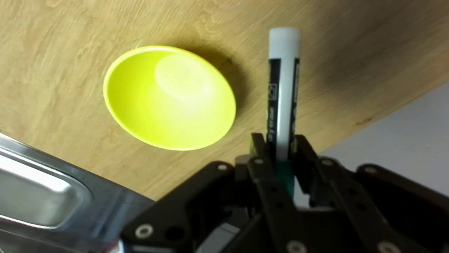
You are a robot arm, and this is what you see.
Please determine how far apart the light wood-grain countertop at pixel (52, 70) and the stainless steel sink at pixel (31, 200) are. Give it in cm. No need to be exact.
46 cm
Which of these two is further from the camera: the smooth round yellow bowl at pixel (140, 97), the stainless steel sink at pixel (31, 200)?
The stainless steel sink
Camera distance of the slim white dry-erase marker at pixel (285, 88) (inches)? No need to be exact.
6 in
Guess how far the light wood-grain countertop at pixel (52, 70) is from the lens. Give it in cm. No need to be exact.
39 cm
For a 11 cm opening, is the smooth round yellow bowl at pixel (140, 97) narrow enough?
No
